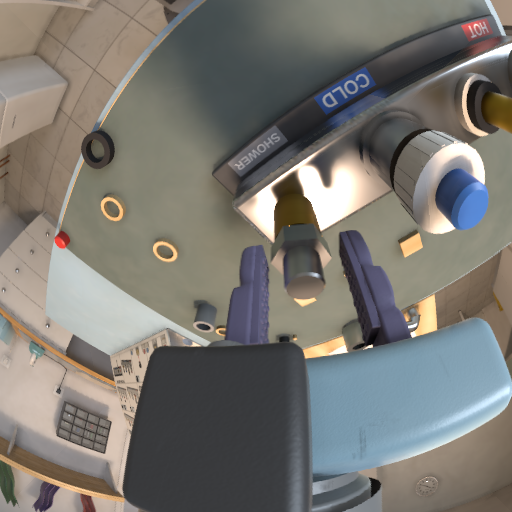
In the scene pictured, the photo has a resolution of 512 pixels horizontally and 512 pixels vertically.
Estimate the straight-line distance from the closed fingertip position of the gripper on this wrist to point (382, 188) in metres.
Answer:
0.090

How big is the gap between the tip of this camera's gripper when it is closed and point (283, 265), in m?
0.015

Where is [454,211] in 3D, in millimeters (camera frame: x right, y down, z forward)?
(72, -16, 57)

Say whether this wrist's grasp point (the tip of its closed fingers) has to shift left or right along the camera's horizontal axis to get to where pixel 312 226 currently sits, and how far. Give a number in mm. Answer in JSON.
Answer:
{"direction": "right", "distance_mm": 22}

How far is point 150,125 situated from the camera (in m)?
0.144

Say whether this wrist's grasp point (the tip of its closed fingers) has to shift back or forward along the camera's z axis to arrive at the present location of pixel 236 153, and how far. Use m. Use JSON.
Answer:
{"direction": "forward", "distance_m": 0.034}

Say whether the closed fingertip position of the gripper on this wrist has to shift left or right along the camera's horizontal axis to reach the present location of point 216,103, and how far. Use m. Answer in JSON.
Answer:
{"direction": "left", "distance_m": 0.035}

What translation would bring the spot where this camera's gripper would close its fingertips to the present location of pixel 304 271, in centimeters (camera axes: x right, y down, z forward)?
(1.4, 0.7, -2.7)

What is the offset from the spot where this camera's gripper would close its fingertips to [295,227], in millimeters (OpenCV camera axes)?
(14, -14, -10)

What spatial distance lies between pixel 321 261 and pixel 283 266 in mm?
21

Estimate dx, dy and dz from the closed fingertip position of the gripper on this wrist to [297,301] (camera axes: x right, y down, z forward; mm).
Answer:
(46, 58, 156)

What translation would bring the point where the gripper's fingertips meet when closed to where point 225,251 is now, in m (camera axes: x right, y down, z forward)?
(-0.038, -0.004, 0.114)

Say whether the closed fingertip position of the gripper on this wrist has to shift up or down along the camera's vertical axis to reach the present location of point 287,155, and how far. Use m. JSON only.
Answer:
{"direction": "up", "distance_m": 0.064}

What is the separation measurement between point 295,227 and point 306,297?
1.36 inches

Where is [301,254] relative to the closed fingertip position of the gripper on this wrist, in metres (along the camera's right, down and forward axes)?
(0.015, 0.000, -0.019)

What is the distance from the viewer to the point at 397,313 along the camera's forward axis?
66 mm

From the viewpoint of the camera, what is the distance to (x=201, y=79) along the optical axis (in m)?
0.122

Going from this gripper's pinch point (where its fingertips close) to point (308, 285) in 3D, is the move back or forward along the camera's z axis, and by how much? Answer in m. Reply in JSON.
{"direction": "back", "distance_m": 0.023}

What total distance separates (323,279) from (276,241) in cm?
3.3

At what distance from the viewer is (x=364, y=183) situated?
0.127m
